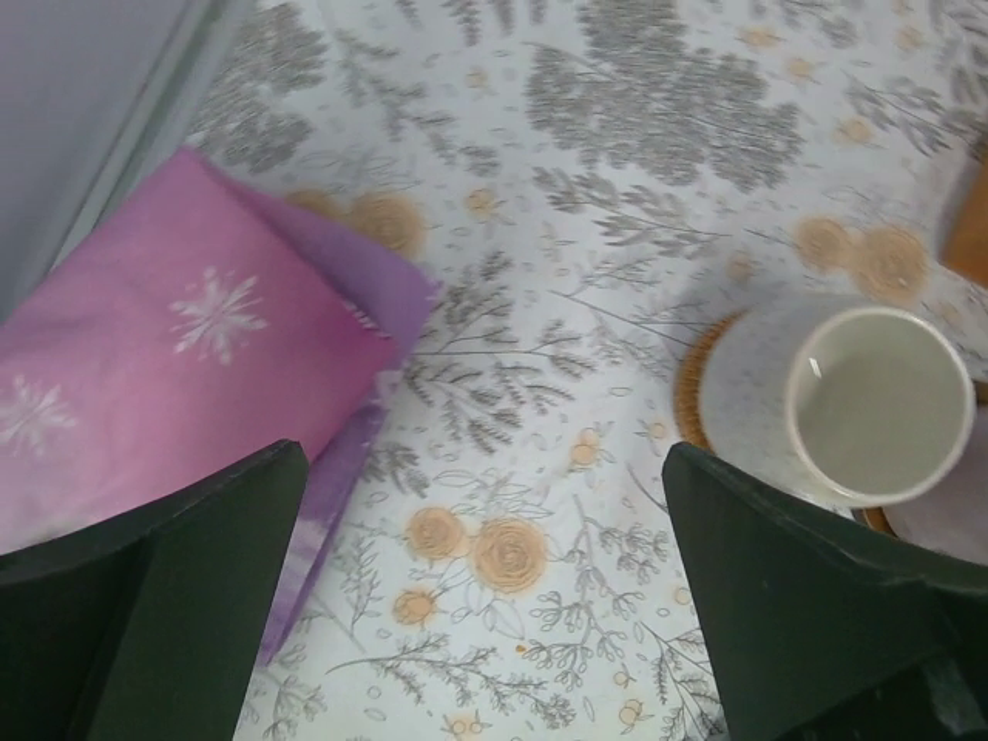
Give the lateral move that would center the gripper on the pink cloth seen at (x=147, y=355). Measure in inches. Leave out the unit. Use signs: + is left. +5.7
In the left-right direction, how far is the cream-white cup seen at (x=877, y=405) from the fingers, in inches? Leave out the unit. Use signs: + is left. -7.1
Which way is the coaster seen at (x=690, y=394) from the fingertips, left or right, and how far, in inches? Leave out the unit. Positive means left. -4.2
